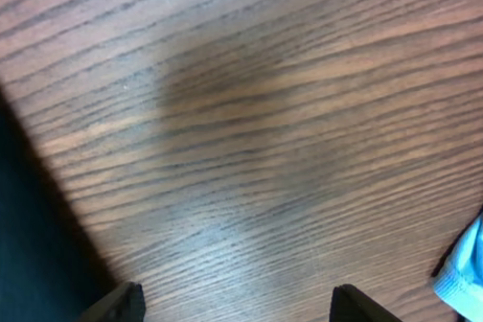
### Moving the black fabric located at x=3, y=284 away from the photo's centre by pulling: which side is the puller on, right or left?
left

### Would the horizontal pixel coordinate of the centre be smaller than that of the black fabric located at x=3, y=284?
no

